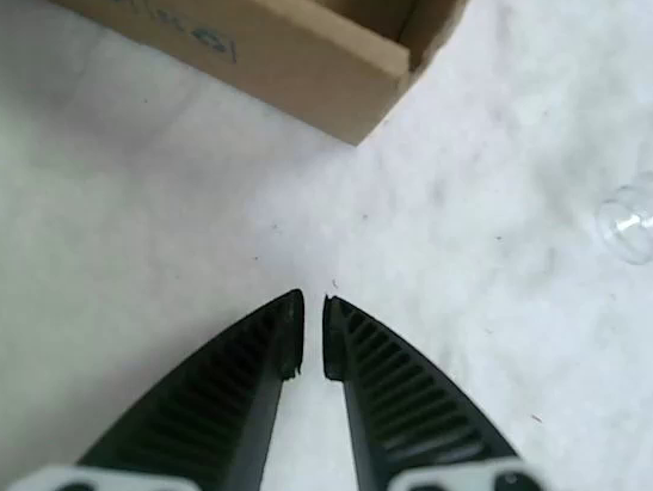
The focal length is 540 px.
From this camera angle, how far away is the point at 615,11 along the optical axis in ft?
0.604

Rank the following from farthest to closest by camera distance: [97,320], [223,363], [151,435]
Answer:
[97,320]
[223,363]
[151,435]

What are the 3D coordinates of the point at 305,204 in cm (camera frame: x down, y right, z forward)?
(-1.3, -0.7, 17.0)

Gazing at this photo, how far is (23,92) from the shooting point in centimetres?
16.5

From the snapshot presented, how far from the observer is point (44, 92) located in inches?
6.57

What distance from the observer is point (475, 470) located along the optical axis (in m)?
0.079

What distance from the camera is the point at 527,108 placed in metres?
0.178

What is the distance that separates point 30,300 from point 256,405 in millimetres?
91

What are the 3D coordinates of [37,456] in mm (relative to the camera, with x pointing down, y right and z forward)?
(60, -82, 154)

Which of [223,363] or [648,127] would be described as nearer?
[223,363]

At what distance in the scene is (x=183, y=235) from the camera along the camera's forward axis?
0.165 meters

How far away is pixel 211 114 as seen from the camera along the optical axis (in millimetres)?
171

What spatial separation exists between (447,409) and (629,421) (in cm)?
10.7

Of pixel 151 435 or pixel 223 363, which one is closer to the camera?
pixel 151 435

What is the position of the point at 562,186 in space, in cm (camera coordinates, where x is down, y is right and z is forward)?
(-1.9, 7.8, 17.7)

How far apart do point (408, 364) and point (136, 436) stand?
0.053m

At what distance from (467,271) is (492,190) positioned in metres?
0.028

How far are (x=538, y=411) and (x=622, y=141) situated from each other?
94 millimetres

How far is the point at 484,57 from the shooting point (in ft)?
0.588

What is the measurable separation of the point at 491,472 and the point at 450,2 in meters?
0.085

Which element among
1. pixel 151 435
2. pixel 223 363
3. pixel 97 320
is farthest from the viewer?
pixel 97 320

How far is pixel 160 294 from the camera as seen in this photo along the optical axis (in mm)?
163
